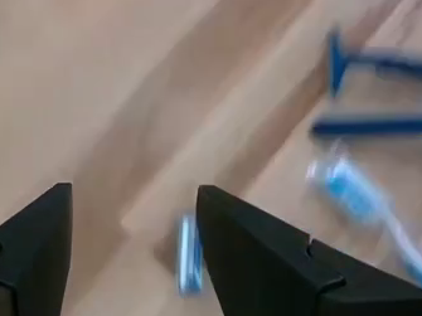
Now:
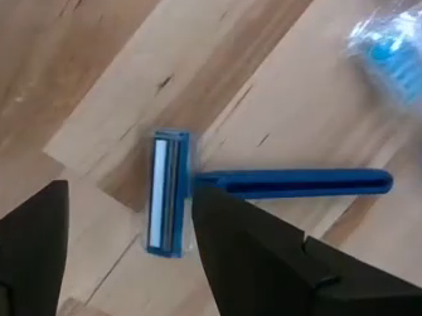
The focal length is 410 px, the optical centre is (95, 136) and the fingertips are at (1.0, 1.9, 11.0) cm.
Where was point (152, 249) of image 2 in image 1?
[181, 293]
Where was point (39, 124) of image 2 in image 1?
[118, 207]
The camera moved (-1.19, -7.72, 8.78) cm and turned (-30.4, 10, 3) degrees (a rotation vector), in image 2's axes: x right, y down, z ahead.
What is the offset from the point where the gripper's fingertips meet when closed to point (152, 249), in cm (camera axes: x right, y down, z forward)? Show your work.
Match in image 1: (181, 293)
Lens distortion: small
Without the rotation = (181, 293) rotated by (30.4, -10, -3) degrees = (106, 64)
Parallax in y = 64 - 249 = -185 px
Pixels from centre = 64 - 136 = -72 px
Depth = (focal length · move down - pixels from centre · move ahead) / parallax = (410 · (-7.72) - (-72) · 8.78) / (-185) = (-3165.2 - (-632.16)) / (-185) = -2533.04 / (-185) = 13.7 cm
Right of the camera = (x - centre x) · depth / focal length = (152 - 95) · 13.7 / 410 = 1.9 cm
Down from the camera = (y - centre y) · depth / focal length = (249 - 136) · 13.7 / 410 = 3.8 cm
From the fingertips = (right, down, depth) - fingertips = (1.9, 3.8, 13.7) - (1.0, 1.9, 11.0) = (0.9, 1.9, 2.7) cm
Between the fingers? no
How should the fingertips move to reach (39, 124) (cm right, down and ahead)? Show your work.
Match in image 1: (118, 207)
Lens distortion: small
Without the rotation = (118, 207) rotated by (30.4, -10, -3) degrees = (42, -18)
Parallax in y = -18 - 124 = -142 px
Pixels from centre = -18 - 136 = -154 px
Depth = (focal length · move down - pixels from centre · move ahead) / parallax = (410 · (-7.72) - (-154) · 8.78) / (-142) = (-3165.2 - (-1352.12)) / (-142) = -1813.08 / (-142) = 12.8 cm
Right of the camera = (x - centre x) · depth / focal length = (39 - 95) · 12.8 / 410 = -1.7 cm
Down from the camera = (y - centre y) · depth / focal length = (124 - 136) · 12.8 / 410 = -0.4 cm
From the fingertips = (right, down, depth) - fingertips = (-1.7, -0.4, 12.8) - (1.0, 1.9, 11.0) = (-2.7, -2.3, 1.8) cm
Between the fingers? no
